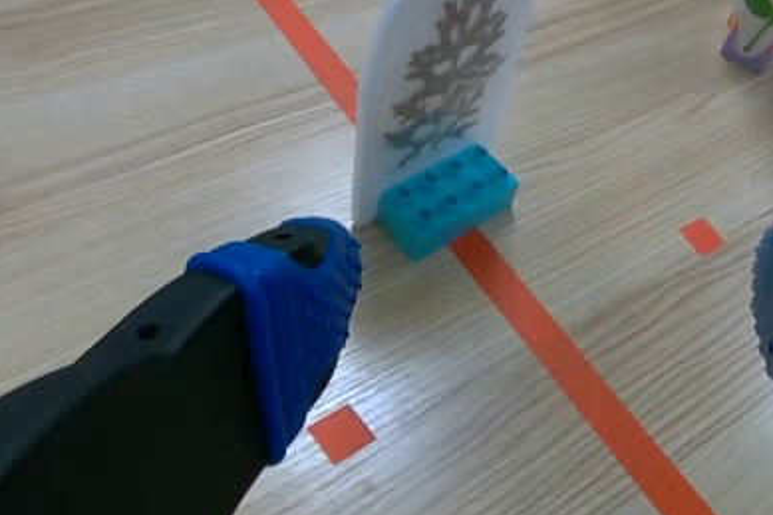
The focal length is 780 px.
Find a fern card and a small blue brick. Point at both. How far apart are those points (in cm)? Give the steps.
Fern card: pixel (438, 84), depth ≈ 34.0 cm
Small blue brick: pixel (463, 189), depth ≈ 38.5 cm
Offset across the image ≈ 4.5 cm
Depth offset = 38.5 - 34.0 = 4.5 cm
Distance = √(offset across the image² + depth offset²) = √(4.5² + 4.5²) = 6.4 cm
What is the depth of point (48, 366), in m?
0.31
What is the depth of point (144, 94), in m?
0.42
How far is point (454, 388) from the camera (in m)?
0.34
